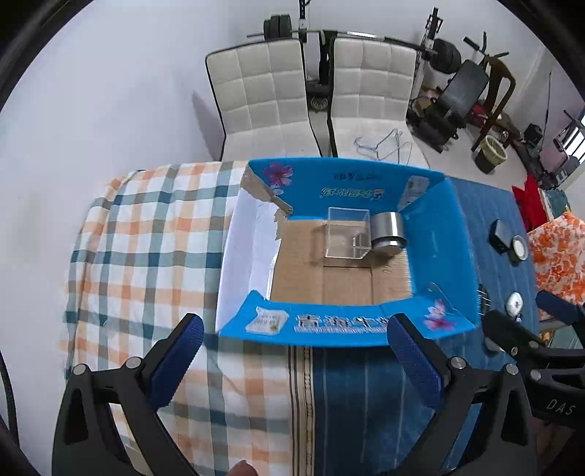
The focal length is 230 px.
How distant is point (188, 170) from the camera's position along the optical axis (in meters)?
0.468

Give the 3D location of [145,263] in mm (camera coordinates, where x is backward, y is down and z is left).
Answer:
(-389, 30, 305)

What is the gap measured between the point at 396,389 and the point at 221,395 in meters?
0.289

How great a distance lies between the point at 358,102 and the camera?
2.789 feet

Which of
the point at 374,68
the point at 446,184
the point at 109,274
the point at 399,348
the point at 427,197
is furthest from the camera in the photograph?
the point at 374,68

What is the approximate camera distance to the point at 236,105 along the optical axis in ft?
2.697

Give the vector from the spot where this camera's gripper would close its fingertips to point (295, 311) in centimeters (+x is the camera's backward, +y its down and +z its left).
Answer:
(-18.9, 5.8, -0.3)

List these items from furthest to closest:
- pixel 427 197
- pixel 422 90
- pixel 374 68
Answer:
pixel 422 90
pixel 374 68
pixel 427 197

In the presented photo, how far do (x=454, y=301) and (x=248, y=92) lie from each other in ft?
3.296

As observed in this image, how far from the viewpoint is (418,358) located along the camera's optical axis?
0.074 metres

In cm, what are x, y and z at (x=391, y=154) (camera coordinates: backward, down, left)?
(-82.9, -40.1, -41.7)

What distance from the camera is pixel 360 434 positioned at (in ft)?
0.861

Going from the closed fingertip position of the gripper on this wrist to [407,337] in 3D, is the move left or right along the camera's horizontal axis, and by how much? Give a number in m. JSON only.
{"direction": "right", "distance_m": 0.051}

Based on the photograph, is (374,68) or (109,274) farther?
(374,68)

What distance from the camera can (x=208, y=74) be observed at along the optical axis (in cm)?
66.4

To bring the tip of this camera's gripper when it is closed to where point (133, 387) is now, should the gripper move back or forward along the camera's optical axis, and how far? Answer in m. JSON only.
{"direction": "back", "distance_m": 0.081}

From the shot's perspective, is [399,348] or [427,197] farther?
[427,197]

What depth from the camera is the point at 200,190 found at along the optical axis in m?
0.442

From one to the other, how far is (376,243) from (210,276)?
0.285 meters

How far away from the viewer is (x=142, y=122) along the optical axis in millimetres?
544

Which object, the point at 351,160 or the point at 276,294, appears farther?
the point at 276,294

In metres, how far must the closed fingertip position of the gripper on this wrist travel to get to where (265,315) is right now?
0.187

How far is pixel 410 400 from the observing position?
27.6 cm

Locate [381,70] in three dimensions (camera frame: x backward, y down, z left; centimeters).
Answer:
(-69.0, -77.7, -38.4)

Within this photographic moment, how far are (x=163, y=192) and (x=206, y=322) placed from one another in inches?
12.13

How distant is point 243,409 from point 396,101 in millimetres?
1243

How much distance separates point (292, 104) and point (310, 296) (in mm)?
875
